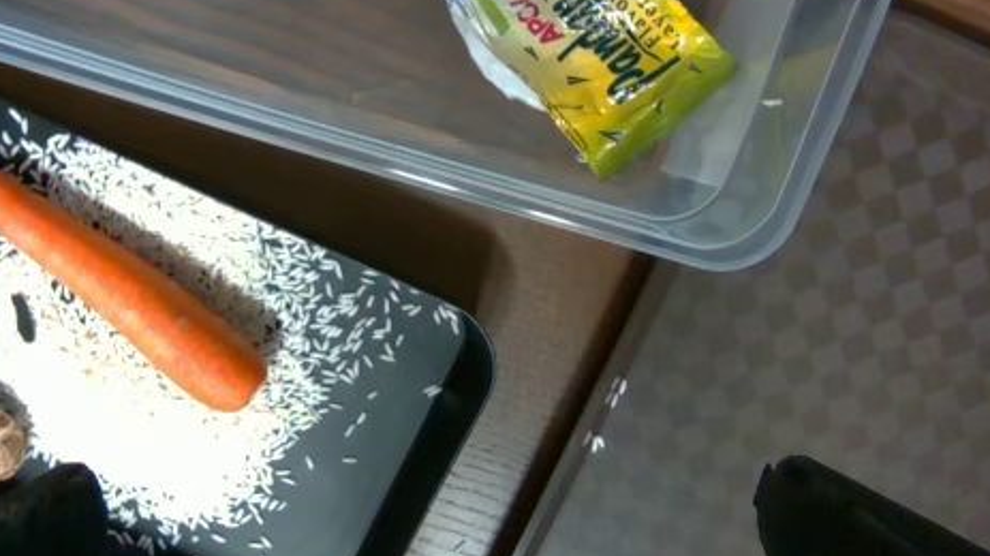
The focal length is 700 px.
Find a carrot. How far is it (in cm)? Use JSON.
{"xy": [182, 336], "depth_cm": 26.1}
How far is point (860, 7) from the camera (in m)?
0.168
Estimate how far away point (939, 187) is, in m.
0.269
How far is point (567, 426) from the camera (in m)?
0.296
